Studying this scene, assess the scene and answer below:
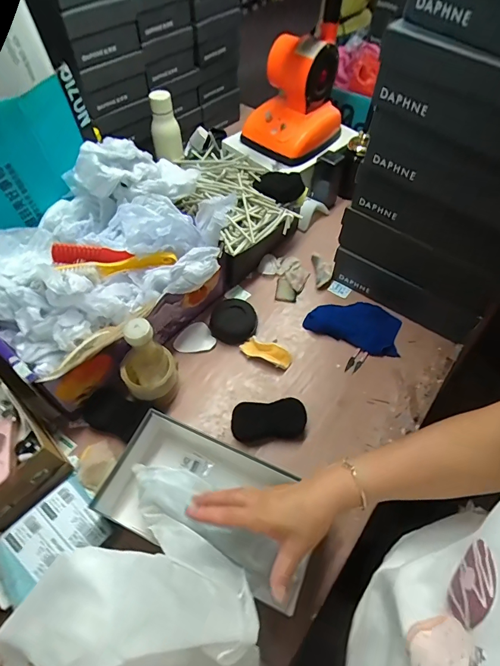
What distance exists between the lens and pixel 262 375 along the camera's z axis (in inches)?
28.45

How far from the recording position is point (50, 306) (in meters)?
0.611

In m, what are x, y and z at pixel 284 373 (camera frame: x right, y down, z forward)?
(0.066, 0.076, 0.727)

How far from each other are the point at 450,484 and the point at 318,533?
14.0 centimetres

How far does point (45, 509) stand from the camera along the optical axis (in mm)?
537

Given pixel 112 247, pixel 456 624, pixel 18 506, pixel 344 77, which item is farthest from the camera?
pixel 344 77

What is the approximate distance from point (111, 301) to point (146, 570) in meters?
0.396

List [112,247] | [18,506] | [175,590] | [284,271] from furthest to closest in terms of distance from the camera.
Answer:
[284,271] → [112,247] → [18,506] → [175,590]

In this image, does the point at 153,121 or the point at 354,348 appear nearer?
the point at 354,348

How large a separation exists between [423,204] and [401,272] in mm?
144

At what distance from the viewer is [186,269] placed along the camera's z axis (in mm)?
644

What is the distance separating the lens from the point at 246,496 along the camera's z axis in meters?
0.434

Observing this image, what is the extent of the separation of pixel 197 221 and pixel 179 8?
0.543 m

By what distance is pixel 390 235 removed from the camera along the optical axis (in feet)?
2.287

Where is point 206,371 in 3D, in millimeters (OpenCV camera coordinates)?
(-82, 72, 719)

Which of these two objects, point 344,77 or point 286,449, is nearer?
point 286,449

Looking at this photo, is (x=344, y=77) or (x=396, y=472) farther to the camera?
(x=344, y=77)

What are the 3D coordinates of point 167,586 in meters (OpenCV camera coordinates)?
(-0.068, 0.208, 0.315)

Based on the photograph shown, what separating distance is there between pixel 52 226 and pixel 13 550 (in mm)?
496

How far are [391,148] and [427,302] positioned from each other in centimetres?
32.2

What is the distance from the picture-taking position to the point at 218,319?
75.7 cm

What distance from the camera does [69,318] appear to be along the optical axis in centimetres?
59.6

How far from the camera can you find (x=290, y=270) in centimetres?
84.6
